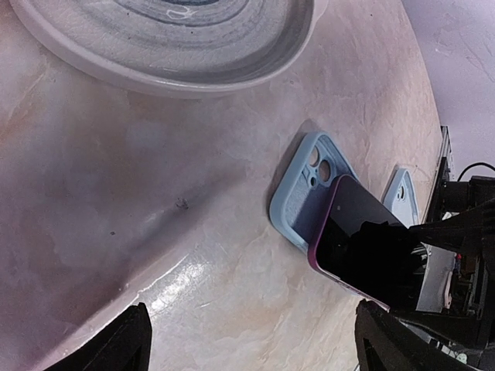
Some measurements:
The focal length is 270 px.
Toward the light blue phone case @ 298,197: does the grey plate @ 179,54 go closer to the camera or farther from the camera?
farther
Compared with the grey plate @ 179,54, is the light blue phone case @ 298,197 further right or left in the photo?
right
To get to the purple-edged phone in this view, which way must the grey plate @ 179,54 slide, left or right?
right
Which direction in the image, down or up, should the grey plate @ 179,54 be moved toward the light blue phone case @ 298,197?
down
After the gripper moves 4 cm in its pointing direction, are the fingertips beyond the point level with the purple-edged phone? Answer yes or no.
No.
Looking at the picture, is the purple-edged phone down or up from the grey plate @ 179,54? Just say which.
down
